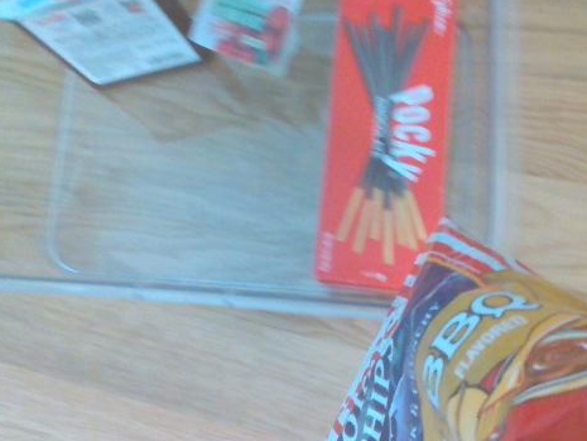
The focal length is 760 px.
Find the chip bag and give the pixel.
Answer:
[491,410]

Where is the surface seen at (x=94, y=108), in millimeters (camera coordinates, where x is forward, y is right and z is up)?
(435, -111, 63)

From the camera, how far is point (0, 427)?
0.410 meters

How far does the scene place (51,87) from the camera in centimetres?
44.5

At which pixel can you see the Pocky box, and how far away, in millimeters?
[385,137], 358 millimeters

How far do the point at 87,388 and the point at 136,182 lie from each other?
110mm

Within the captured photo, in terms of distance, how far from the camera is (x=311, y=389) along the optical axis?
373 millimetres

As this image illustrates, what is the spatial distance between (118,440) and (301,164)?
167mm

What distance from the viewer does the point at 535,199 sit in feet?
1.191

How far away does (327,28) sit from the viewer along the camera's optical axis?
409 mm

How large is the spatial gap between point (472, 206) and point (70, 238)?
8.47 inches

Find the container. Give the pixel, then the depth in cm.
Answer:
(499, 67), 38.1 cm

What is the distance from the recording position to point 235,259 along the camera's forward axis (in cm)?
39.6

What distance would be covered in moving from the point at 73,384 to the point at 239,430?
0.302 feet

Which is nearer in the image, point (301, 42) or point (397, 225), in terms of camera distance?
point (397, 225)

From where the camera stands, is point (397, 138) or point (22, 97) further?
point (22, 97)

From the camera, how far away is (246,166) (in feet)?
1.329

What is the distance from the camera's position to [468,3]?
392 mm

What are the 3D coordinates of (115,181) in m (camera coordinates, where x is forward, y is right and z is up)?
(0.423, -0.097, 0.021)
